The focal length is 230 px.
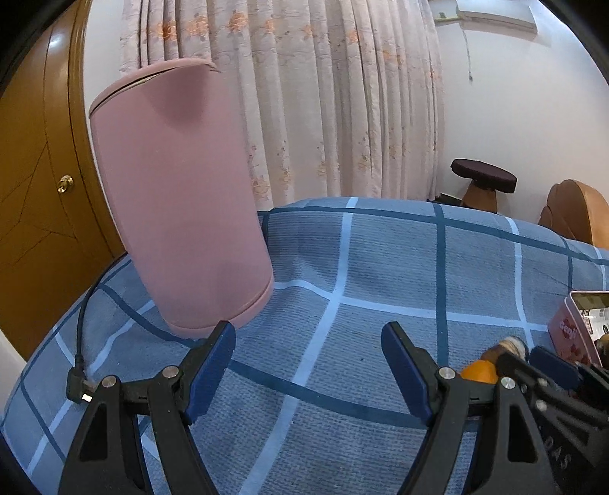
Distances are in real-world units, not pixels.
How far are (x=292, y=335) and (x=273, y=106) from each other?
3.029ft

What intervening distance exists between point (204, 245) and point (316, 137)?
3.253 feet

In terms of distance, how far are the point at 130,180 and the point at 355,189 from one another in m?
1.262

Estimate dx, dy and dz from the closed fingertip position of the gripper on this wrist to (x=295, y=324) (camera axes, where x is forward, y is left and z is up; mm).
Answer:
(69, 9, -20)

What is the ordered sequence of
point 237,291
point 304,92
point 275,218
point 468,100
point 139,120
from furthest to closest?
point 468,100
point 304,92
point 275,218
point 237,291
point 139,120

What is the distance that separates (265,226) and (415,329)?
8.29 inches

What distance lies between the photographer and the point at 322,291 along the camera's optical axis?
23.8 centimetres

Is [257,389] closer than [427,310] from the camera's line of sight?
Yes

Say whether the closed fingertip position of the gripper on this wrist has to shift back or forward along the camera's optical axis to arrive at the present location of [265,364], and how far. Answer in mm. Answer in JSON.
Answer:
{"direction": "forward", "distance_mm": 40}

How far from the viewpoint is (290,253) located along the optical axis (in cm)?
27.8

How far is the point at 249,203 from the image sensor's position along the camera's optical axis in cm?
19.8

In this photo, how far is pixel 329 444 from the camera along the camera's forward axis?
0.379 ft

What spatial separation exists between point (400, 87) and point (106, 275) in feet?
5.966

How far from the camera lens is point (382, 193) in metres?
1.480

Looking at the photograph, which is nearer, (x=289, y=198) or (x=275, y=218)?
(x=275, y=218)

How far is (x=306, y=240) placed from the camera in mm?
267

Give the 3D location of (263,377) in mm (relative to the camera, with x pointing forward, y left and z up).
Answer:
(161, 33, -87)

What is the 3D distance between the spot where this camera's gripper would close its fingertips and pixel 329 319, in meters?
0.078

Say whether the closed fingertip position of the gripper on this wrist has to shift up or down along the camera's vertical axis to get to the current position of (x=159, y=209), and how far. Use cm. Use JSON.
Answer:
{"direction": "up", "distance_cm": 7.1}

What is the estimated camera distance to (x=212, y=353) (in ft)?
0.280

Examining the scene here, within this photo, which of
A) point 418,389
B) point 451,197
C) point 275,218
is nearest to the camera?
point 418,389

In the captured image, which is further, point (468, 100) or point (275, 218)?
point (468, 100)

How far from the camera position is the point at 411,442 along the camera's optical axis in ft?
0.351

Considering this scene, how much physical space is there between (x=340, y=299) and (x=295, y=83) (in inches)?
39.46

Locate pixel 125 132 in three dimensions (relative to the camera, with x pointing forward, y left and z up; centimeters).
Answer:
(9.7, 11.5, 8.2)

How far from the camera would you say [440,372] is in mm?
69

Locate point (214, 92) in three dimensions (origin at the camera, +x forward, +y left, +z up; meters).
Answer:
(0.126, 0.066, 0.122)
